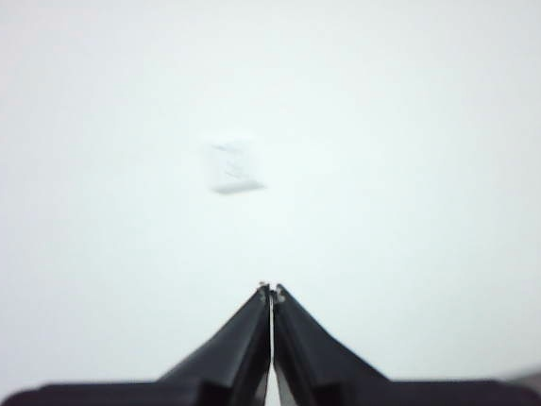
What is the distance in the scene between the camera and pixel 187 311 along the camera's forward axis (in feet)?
2.467

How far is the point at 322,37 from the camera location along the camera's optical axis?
0.787m

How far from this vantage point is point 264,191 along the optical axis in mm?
772

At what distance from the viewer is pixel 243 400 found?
8.5 centimetres

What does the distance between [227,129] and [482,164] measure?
50.5 cm

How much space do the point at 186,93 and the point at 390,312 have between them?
1.827 feet

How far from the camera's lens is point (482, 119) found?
2.774 ft

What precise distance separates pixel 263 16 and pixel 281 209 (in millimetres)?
343

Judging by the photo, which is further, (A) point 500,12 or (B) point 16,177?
(A) point 500,12

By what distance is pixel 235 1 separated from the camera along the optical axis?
760mm

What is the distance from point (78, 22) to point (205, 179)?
330 millimetres

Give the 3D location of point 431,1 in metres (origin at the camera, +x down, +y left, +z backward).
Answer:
(-0.381, -0.303, -0.822)

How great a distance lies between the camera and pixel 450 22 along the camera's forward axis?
82.9 cm

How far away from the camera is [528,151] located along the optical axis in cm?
86.4

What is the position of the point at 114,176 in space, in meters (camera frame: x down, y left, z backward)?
(-0.045, 0.263, -0.728)

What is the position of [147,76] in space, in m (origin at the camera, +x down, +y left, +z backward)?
(-0.215, 0.209, -0.740)

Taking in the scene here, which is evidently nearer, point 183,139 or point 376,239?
point 183,139

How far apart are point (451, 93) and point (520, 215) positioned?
11.21 inches

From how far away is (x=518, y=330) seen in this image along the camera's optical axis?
2.871 ft

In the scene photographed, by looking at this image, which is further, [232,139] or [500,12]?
[500,12]

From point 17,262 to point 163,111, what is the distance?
34.4cm
